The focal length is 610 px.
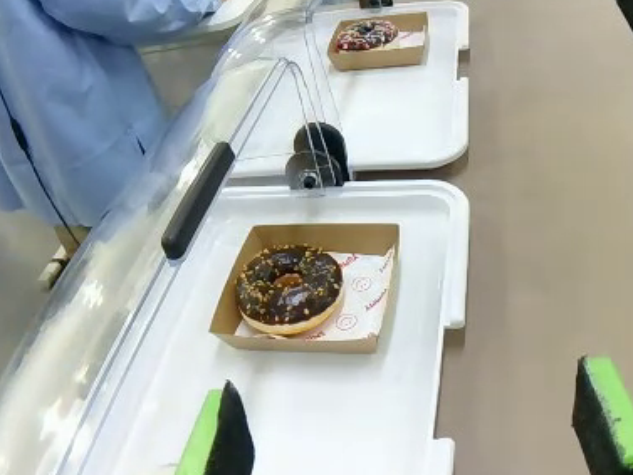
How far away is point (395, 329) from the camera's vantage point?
48.6 centimetres

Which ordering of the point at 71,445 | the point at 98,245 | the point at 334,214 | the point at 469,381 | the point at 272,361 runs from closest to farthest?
the point at 71,445 < the point at 98,245 < the point at 469,381 < the point at 272,361 < the point at 334,214

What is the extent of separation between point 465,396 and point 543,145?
0.332m

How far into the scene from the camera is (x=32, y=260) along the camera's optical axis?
7.323 feet

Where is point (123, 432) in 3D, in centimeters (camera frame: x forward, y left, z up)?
(46.5, 15.8, -15.9)

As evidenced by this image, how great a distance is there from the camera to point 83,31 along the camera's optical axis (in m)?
0.811

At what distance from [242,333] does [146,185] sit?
0.156 meters

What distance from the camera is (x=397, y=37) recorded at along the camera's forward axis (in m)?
0.885

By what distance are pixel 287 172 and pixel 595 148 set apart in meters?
0.336

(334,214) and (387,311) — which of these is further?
(334,214)

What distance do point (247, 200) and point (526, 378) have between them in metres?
0.337

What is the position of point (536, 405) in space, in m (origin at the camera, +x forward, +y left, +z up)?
(0.414, -0.159, -0.124)

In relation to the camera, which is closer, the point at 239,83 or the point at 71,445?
the point at 71,445

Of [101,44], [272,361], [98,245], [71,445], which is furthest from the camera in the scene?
[101,44]

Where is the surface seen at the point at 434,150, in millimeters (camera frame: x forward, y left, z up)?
(660, -129, 96)

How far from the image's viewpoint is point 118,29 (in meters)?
0.813

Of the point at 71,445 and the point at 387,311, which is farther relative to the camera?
the point at 387,311

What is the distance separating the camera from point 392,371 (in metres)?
0.457

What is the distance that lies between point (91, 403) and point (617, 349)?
375 mm

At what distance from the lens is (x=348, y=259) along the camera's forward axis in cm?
55.2

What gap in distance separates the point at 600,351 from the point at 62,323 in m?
0.385

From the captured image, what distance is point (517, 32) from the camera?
853mm

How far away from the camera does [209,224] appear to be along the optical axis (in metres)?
0.626
